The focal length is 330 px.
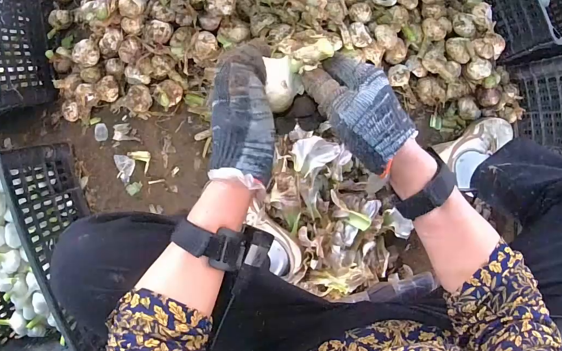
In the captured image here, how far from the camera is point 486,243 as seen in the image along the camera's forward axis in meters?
0.250

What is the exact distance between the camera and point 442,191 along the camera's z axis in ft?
0.833

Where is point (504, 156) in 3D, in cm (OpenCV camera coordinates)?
(37.8, -3.7, 46.9)

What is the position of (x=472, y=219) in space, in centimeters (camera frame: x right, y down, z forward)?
(17.0, 3.6, 25.6)

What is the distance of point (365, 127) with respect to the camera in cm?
25.2

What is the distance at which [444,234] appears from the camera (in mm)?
266

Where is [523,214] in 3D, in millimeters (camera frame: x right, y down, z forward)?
(354, 49, 384)

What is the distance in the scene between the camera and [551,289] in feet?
0.920

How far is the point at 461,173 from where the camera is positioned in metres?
0.548

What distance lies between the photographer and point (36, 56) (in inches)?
22.44

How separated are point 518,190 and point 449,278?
0.786 ft

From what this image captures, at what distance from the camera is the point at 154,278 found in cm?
26.0

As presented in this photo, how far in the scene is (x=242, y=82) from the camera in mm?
253

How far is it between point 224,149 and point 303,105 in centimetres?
8.2

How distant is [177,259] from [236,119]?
0.126 m

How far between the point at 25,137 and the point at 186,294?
694mm
